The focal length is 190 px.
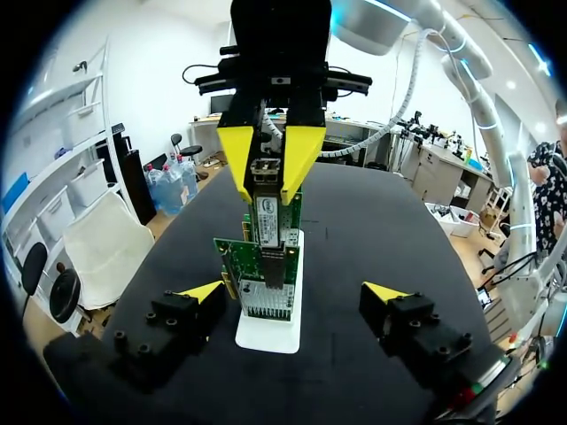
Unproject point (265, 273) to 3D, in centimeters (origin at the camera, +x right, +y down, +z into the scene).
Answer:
(-2.0, 4.3, 13.6)

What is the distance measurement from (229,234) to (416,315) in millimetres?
342

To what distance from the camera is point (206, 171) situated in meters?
2.475

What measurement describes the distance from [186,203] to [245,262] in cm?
192.7

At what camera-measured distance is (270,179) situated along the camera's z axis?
0.096 m

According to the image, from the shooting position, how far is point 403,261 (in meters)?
0.307

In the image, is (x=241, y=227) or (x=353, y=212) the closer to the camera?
(x=241, y=227)

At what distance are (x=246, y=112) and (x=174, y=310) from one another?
0.432 ft

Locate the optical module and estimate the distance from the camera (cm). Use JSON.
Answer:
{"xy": [267, 208], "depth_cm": 10.4}

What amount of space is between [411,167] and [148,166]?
3.047 metres

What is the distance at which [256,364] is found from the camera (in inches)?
6.58

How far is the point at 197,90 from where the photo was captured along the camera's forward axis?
7.072 ft

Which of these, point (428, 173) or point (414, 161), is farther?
point (414, 161)

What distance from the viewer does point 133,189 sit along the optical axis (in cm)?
125.1

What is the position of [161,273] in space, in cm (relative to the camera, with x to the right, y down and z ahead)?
(-22.7, 9.9, 25.6)

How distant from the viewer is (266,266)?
0.130 metres

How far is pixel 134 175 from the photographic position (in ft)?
4.011

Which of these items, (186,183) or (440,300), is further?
(186,183)
